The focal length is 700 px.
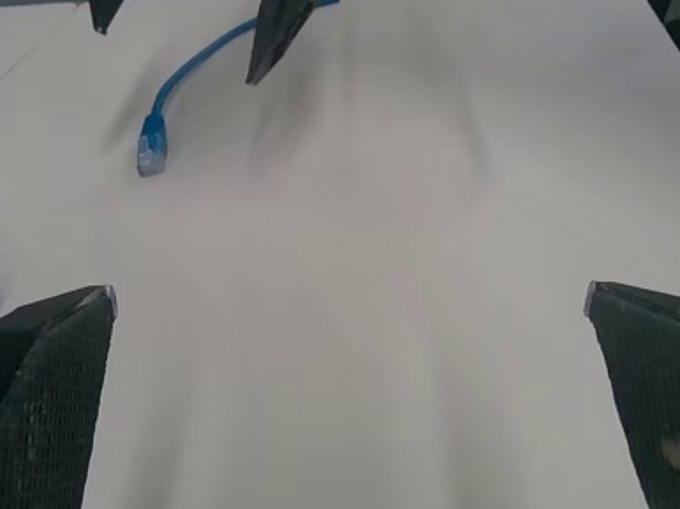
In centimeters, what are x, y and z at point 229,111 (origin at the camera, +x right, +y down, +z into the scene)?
(-5.7, -7.3, 35.3)

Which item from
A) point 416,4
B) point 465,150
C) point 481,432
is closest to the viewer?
point 481,432

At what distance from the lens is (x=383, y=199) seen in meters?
0.288

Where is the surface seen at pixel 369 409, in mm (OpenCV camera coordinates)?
(8, 46, 208)

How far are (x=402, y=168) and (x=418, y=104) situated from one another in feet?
0.194

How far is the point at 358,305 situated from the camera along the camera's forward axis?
241 mm

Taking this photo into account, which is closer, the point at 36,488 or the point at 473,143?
the point at 36,488

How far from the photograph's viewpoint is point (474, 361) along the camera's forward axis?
219 mm

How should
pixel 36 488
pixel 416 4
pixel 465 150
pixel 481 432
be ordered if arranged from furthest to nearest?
pixel 416 4
pixel 465 150
pixel 481 432
pixel 36 488

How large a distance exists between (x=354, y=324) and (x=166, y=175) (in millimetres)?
130

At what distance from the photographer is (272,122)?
1.122ft

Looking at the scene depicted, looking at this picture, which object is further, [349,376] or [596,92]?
[596,92]

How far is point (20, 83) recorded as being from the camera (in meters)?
0.412

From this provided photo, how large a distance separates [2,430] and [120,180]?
0.264m

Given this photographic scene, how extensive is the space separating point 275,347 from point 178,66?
0.773 feet

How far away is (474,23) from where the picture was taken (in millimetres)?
422

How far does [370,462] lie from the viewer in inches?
7.65

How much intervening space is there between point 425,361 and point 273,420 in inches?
1.99

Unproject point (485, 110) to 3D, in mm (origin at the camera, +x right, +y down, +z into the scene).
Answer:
(70, -70, 340)

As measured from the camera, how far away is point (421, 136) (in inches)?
12.77

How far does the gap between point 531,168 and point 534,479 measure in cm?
15.1

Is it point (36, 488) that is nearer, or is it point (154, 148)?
point (36, 488)

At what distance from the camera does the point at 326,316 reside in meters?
0.238
